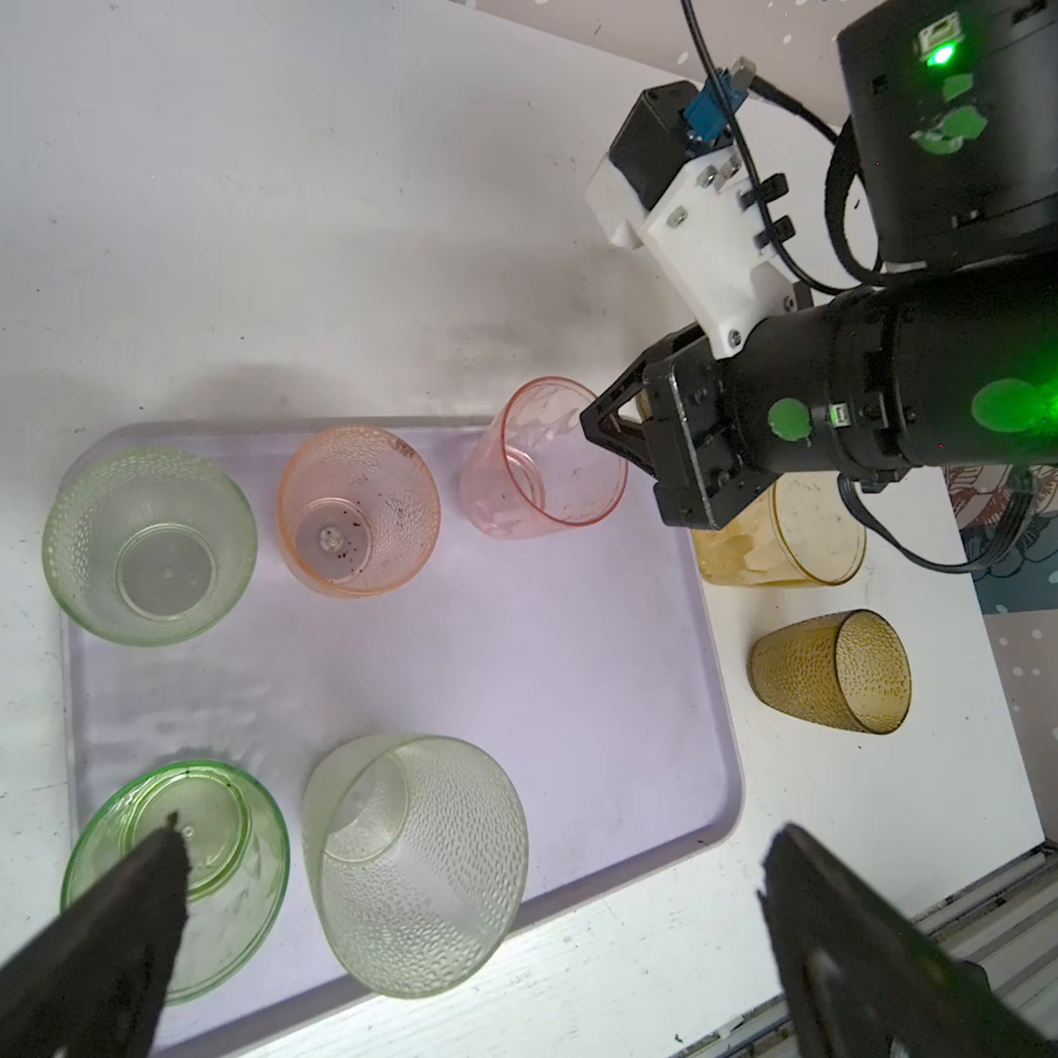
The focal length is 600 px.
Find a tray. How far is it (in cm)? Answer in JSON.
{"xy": [539, 648], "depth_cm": 37.5}
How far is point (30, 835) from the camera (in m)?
0.260
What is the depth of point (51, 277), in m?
0.311
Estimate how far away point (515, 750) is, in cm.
35.5
